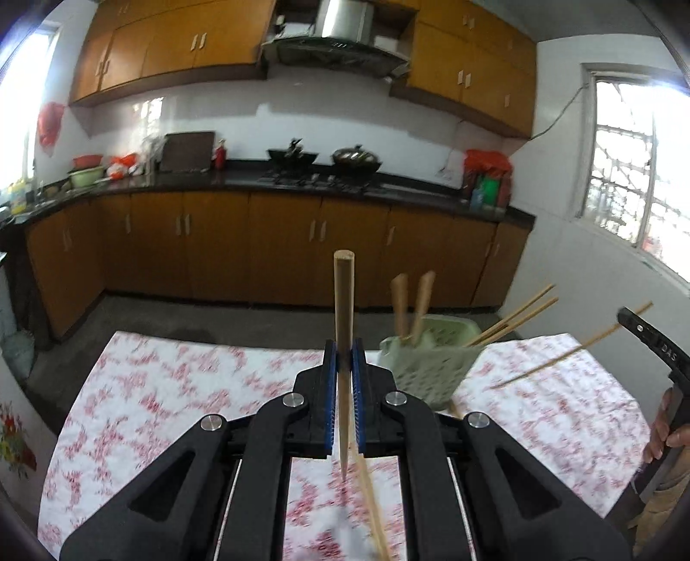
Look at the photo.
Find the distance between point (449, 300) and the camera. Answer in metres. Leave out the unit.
1.78
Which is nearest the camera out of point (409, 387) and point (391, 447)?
point (391, 447)
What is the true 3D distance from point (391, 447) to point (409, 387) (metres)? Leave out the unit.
0.30
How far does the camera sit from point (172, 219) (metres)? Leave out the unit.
1.22
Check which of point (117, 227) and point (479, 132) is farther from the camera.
point (479, 132)
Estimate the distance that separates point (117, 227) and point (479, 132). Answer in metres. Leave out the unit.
2.75
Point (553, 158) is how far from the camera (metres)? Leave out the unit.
1.32
